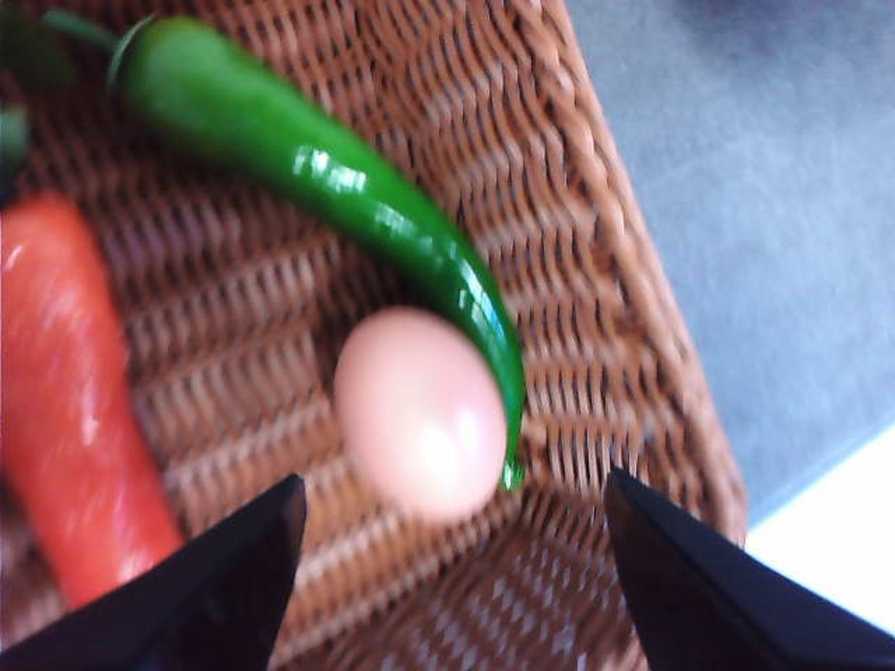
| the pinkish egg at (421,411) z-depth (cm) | 16.5 |
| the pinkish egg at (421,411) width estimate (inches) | 1.8 |
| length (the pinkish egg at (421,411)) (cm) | 6.4 |
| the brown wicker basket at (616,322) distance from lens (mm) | 183 |
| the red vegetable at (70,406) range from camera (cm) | 14.6 |
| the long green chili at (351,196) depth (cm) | 16.6 |
